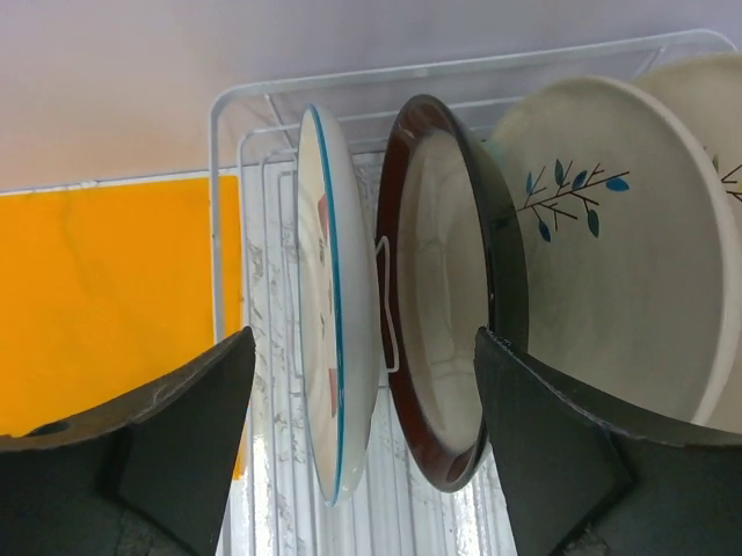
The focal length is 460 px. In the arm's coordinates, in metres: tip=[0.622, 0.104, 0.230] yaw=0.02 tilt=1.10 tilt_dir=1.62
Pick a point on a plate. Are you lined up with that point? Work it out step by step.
Plate: pixel (627, 220)
Where the gripper would land if lowered vertically: (366, 346)
Gap right in the picture: about 0.112 m
Gap up in the picture: about 0.054 m
Picture right, in the arm's axes = (cos(yaw), sin(yaw)) = (cos(0.02), sin(0.02)) = (1.000, 0.020)
Picture up, in the arm's axes = (-sin(yaw), cos(yaw)) = (-0.020, 1.000)
Move = gap right * picture right + gap up * picture up = 0.112 * (1.000, 0.020) + 0.054 * (-0.020, 1.000) = (0.111, 0.056) m
New position = tip + move = (0.622, 0.104) + (0.111, 0.056) = (0.733, 0.160) m
Distance to move = sqrt(0.111^2 + 0.056^2) = 0.124 m
Lined up (within 0.02 m)? 0.124 >= 0.02, so no
